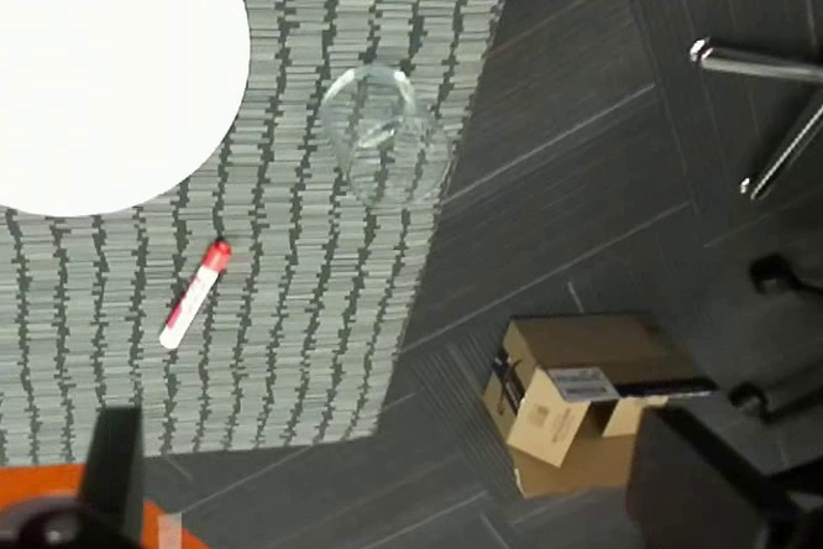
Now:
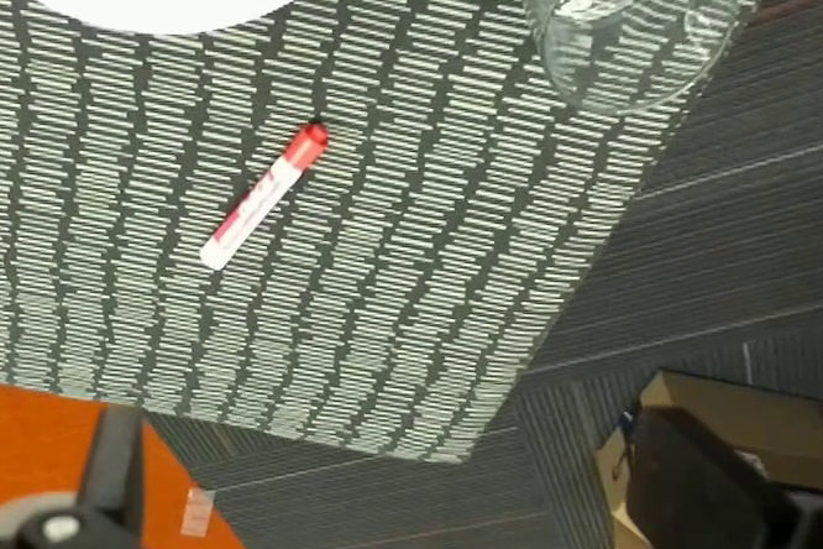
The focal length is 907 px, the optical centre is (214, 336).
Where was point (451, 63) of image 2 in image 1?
[297, 186]
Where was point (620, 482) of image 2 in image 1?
[506, 415]
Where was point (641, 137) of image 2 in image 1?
[427, 200]
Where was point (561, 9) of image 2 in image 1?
[355, 143]
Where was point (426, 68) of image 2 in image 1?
[283, 192]
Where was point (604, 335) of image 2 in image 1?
[462, 303]
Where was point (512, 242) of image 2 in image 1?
[365, 281]
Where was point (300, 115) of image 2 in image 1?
[209, 237]
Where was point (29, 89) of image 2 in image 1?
[24, 263]
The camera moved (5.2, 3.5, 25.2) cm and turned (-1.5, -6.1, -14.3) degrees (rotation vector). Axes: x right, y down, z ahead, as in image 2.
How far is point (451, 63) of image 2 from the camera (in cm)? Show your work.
Same point in image 1: (297, 186)
Lens distortion: small
Without the rotation = (297, 186) rotated by (1.5, 6.1, 14.3) degrees = (434, 197)
Shift in y = 197 - 63 = 134 px
Pixels from centre = 197 - 336 = -139 px
Depth = (focal length × move down - pixels from centre × move ahead) / shift = (907 × 3.5 - (-139) × 25.2) / 134 = (3174.5 - (-3502.8)) / 134 = 6677.3 / 134 = 49.8 cm
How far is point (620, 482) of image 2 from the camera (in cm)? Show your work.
Same point in image 1: (506, 415)
Lens distortion: small
Without the rotation = (506, 415) rotated by (1.5, 6.1, 14.3) degrees = (587, 478)
Shift in x = 587 - 620 = -33 px
Pixels from centre = 587 - 214 = 373 px
Depth = (focal length × move right - pixels from centre × move ahead) / shift = (907 × 5.2 - 373 × 25.2) / (-33) = (4716.4 - 9399.6) / (-33) = -4683.2 / (-33) = 141.9 cm
